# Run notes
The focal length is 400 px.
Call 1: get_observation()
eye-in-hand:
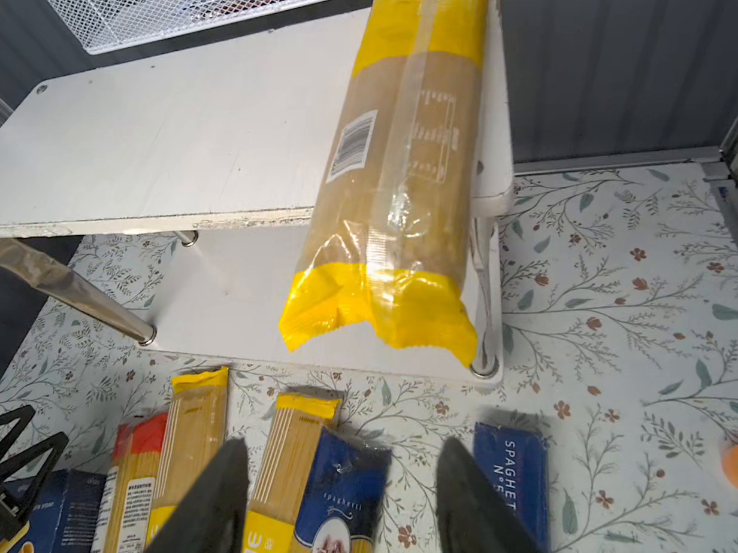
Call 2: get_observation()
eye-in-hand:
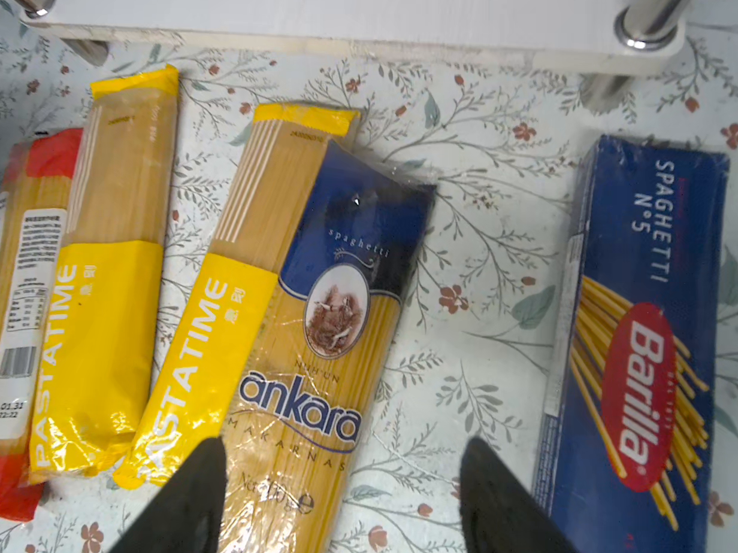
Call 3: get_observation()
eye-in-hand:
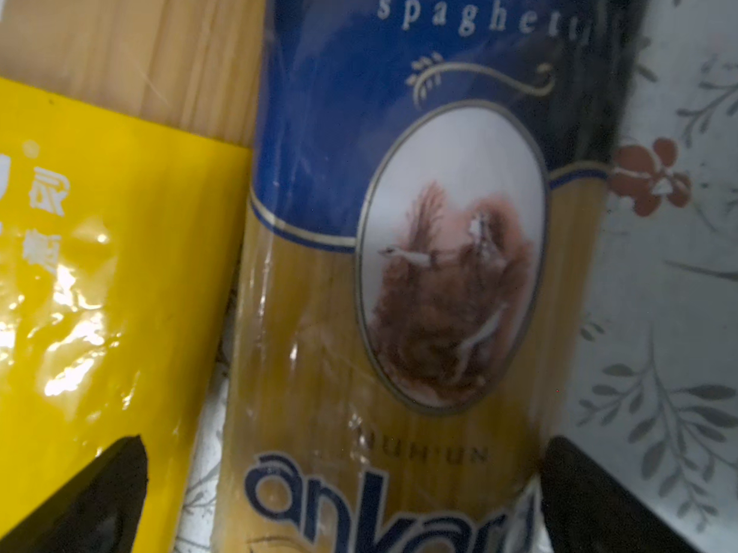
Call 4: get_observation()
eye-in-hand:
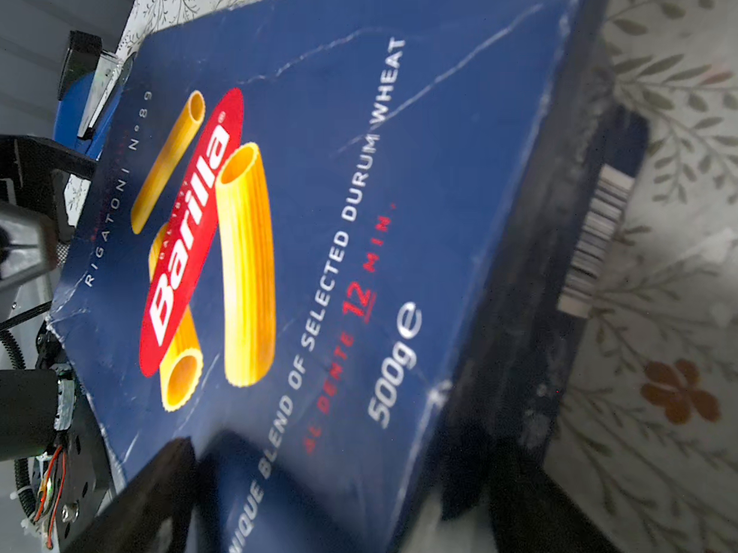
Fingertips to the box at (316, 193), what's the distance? Around 2.3 inches, I'd say.
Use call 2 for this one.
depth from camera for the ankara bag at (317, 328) About 9.8 inches from the camera.
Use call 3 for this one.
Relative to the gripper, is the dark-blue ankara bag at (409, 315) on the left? no
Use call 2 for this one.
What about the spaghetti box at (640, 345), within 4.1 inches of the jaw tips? no
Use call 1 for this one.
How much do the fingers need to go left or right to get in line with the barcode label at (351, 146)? About 0.3 inches right.
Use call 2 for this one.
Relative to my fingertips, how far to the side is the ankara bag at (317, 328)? 0.5 inches left or so.
